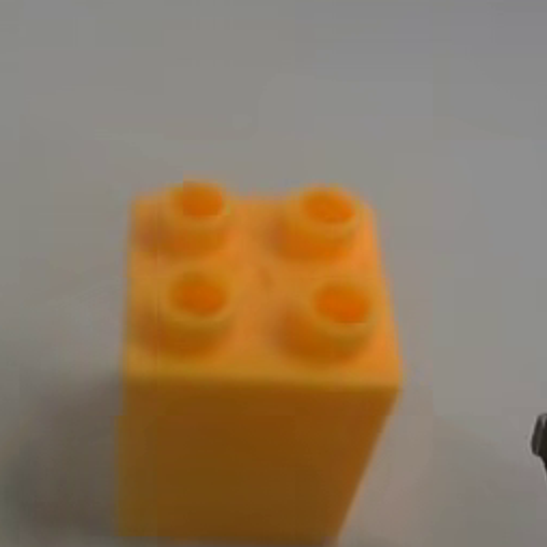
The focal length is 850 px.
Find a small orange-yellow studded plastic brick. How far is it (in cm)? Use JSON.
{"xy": [259, 332], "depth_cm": 9.7}
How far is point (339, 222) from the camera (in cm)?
10.8
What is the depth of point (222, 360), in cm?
9.4
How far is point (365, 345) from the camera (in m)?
0.095
